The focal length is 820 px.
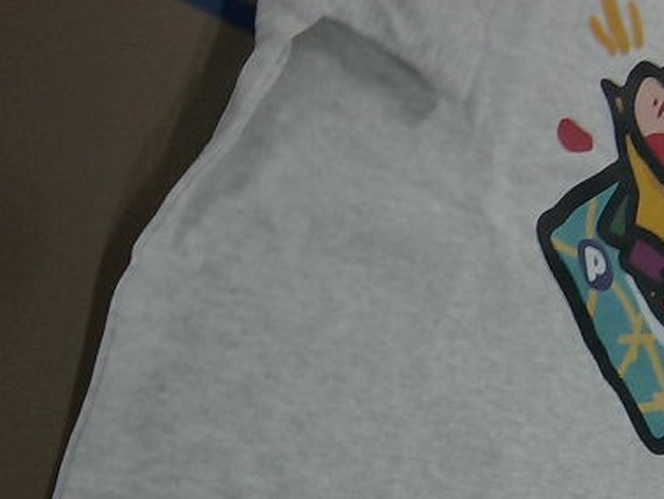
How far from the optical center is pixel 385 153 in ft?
1.025

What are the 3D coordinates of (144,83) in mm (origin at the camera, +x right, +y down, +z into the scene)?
(-60, -53, 268)

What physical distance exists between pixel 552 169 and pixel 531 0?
0.073 meters

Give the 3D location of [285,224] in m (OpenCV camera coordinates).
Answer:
(-0.016, -0.009, 0.287)

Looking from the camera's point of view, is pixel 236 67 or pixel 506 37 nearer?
pixel 236 67

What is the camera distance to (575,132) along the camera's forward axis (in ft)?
1.202

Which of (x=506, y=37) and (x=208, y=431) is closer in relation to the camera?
(x=208, y=431)

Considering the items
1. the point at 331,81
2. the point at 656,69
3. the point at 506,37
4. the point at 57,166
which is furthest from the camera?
the point at 656,69

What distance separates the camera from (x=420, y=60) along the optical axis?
1.034ft

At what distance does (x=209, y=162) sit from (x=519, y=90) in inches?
5.84

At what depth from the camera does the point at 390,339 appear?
0.308 metres

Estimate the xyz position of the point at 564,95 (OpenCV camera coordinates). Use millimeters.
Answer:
(104, -68, 364)

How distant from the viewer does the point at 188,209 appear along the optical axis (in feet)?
0.877

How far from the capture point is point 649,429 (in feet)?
1.255

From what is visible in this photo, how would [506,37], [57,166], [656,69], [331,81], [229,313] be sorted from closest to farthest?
[57,166], [229,313], [331,81], [506,37], [656,69]

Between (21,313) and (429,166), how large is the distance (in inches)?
6.33

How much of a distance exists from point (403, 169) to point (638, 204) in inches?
5.48

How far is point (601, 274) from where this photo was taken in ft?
1.214

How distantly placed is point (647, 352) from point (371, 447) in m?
0.162

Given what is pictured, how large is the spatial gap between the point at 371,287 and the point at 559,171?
0.371 ft

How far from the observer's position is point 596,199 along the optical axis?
1.220 ft

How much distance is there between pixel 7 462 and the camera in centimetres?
23.8

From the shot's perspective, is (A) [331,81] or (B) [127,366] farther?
(A) [331,81]
